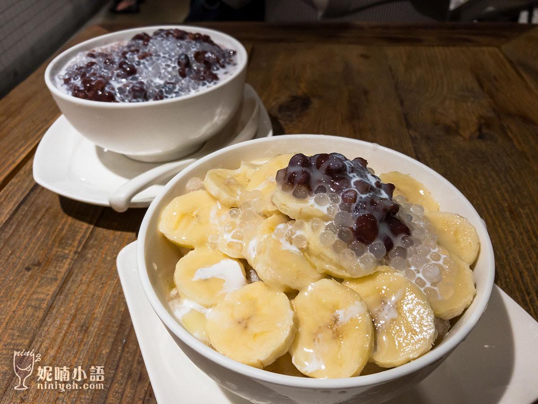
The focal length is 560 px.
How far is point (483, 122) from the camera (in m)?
0.44
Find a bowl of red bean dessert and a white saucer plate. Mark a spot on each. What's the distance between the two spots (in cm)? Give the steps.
Bowl of red bean dessert: pixel (149, 88), depth: about 37.0 cm
White saucer plate: pixel (101, 164), depth: about 39.1 cm
Offset in the image plane: about 6.3 cm
Depth offset = 39.1 - 37.0 = 2.1 cm
Straight-line distance = sqrt(offset in the image plane^2 + depth offset^2) = sqrt(6.3^2 + 2.1^2) = 6.6 cm
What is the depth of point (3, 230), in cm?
35.3
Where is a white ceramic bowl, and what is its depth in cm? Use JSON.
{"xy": [158, 116], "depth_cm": 35.0}
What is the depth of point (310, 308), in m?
0.25
